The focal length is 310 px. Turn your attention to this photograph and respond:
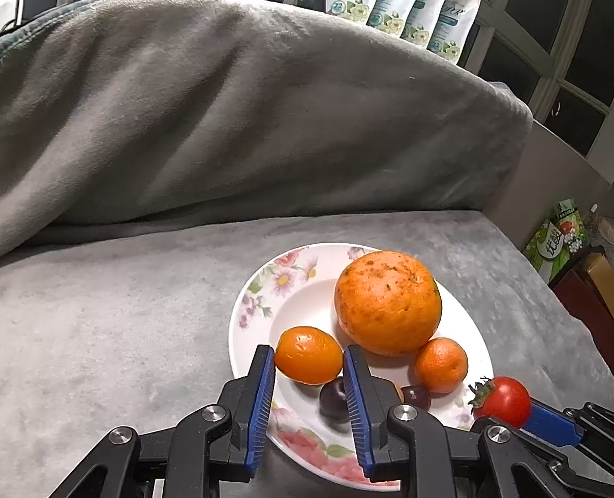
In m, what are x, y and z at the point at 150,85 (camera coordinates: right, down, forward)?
(-0.104, -0.112, 0.170)

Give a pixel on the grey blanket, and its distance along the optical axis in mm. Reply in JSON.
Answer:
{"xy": [60, 342], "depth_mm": 150}

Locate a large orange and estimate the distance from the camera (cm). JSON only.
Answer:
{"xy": [388, 302], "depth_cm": 17.0}

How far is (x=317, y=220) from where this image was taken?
1.022ft

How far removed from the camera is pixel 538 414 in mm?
117

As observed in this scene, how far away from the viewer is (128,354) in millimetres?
162

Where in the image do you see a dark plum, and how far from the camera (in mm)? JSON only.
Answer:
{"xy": [333, 399], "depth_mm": 155}

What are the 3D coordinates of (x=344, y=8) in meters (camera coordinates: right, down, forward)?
(0.051, -0.340, 0.341)

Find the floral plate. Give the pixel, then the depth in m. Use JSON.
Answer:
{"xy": [259, 292], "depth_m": 0.193}

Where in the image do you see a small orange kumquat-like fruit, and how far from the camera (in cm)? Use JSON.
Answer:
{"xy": [308, 355], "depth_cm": 11.2}

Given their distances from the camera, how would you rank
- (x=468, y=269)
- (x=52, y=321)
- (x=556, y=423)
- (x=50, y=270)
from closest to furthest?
1. (x=556, y=423)
2. (x=52, y=321)
3. (x=50, y=270)
4. (x=468, y=269)

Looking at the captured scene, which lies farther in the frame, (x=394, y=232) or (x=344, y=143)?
(x=394, y=232)

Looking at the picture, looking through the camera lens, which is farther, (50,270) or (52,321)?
(50,270)

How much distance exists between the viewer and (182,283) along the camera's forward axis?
214 mm

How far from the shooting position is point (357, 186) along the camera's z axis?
1.067 feet

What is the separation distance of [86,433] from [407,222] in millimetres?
361

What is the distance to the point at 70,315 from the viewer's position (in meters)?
0.167

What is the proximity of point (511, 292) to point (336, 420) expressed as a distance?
0.876 feet

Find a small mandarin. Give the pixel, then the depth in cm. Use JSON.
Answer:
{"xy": [440, 364], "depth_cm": 16.8}

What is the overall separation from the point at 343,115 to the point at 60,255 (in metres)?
0.266

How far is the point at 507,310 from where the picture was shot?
0.277 m

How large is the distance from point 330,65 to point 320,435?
0.256 metres

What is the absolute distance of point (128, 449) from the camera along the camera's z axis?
0.186 feet
